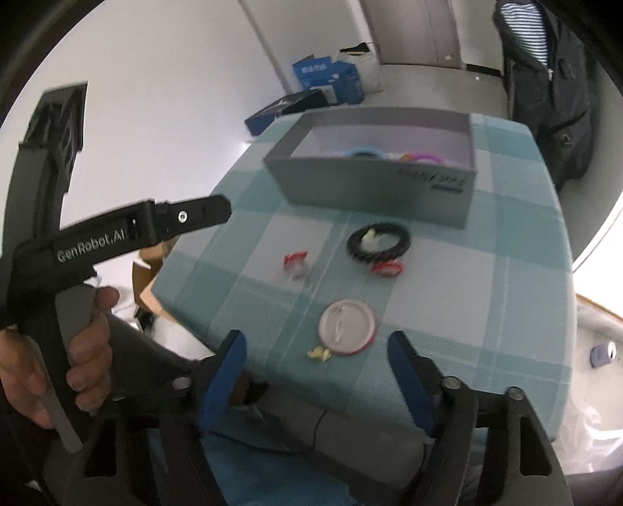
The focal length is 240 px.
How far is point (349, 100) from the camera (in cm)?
116.3
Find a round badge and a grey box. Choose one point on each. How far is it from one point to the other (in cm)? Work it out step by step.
Round badge: pixel (347, 325), depth ≈ 16.8 cm
Grey box: pixel (308, 164), depth ≈ 18.8 cm
Offset in the image plane ≈ 13.2 cm
Depth offset = 18.8 - 16.8 = 2.0 cm
Straight-line distance = √(offset in the image plane² + depth offset²) = √(13.2² + 2.0²) = 13.4 cm
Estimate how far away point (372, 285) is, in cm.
17.9
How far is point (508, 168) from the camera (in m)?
0.183
